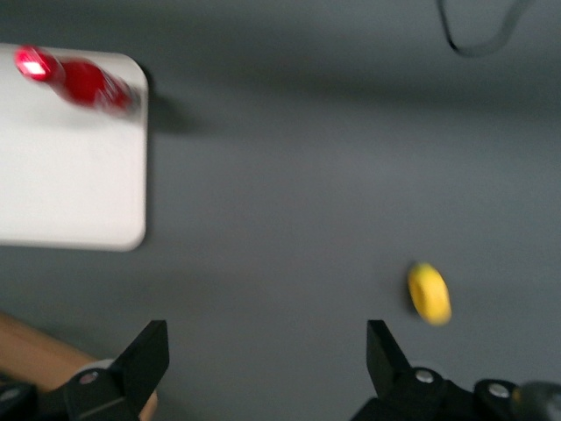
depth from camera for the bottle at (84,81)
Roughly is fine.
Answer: Around 36 cm.
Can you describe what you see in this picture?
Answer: Your black gripper fingers are open above a grey surface, with a red bottle by a white rounded-corner panel at the upper left, a small yellow object at the right, a dark cable at the top and something wooden-looking at the lower left.
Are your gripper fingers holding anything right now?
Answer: No, they're empty.
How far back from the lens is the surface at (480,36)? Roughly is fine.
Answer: Around 50 cm.
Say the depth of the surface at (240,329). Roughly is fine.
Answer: Around 54 cm.
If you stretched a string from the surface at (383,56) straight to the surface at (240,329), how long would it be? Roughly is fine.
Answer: Around 47 cm.
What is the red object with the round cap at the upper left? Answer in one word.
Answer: Bottle
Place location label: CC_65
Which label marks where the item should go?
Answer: CC_65
